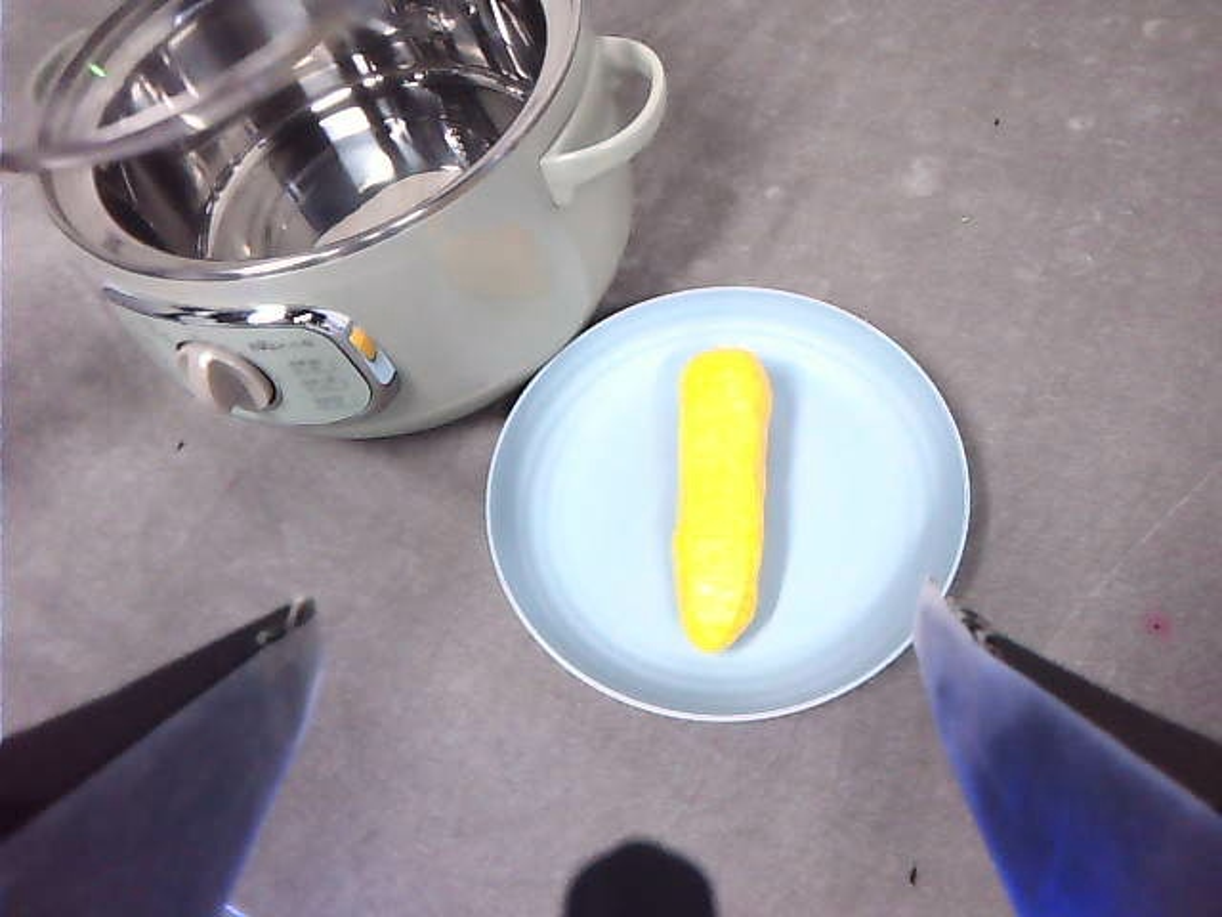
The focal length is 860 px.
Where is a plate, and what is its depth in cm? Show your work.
Pixel: (573, 575)
Edge pixels: (485, 504), (970, 504)
Size in pixels = 970 - 485 = 485 px
True size ≈ 20.1 cm
Depth = focal length · true size / size in pixels = 860 · 20.1 / 485 = 35.6 cm
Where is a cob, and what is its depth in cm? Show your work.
Pixel: (720, 497)
Edge pixels: (716, 652), (727, 349)
Size in pixels = √((727 - 716)² + (652 - 349)²) = 303 px
True size ≈ 12.8 cm
Depth = focal length · true size / size in pixels = 860 · 12.8 / 303 = 36.3 cm
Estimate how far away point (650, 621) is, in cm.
35.7
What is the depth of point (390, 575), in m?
0.391
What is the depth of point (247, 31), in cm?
41.8
